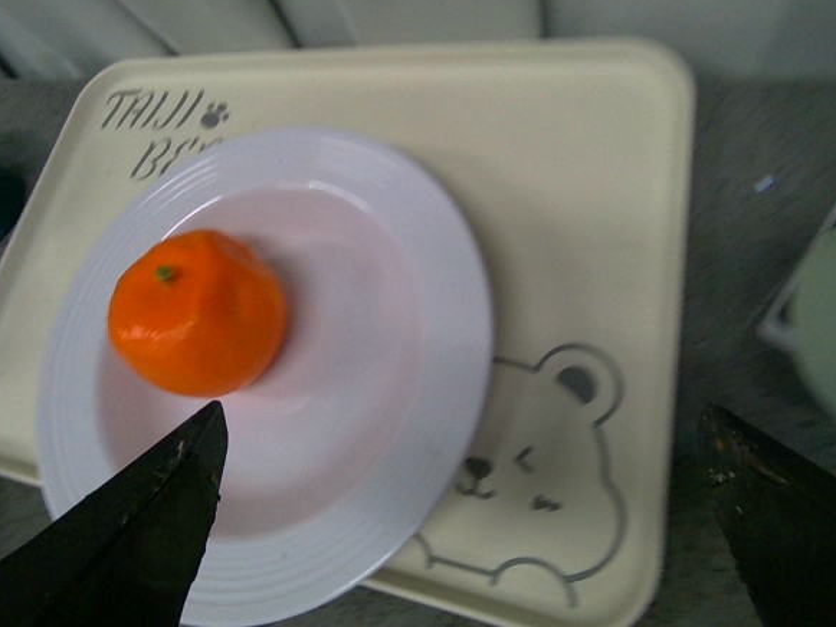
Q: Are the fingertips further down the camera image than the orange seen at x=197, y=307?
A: yes
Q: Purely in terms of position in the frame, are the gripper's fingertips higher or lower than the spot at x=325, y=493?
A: higher
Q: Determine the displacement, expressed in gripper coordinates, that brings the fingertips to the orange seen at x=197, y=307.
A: left: 3.6 inches; down: 2.1 inches; forward: 4.8 inches
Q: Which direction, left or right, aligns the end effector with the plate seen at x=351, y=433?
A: left
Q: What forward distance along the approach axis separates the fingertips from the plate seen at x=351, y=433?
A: roughly 4.6 inches
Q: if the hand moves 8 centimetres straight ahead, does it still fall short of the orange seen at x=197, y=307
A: yes
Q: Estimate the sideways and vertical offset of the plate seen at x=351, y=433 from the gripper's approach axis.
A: left: 1.2 inches; down: 4.6 inches
